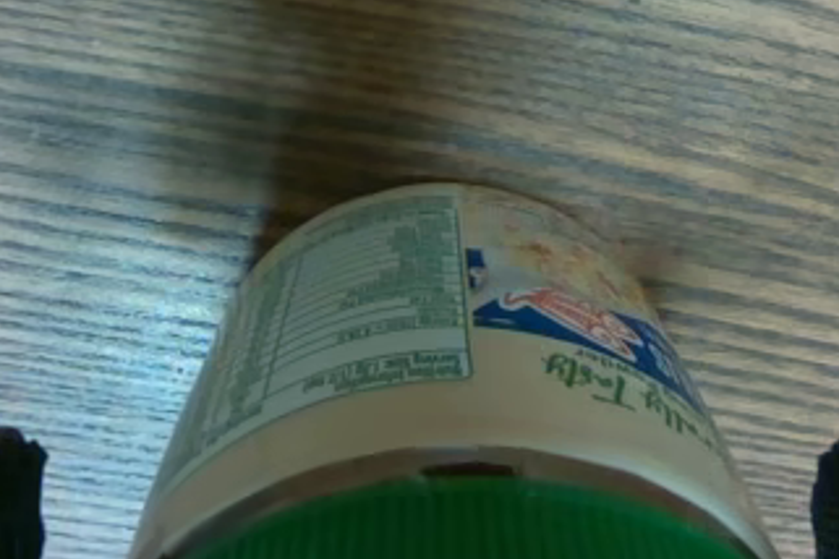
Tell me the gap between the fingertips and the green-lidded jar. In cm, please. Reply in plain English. About 3.4 cm straight-line.
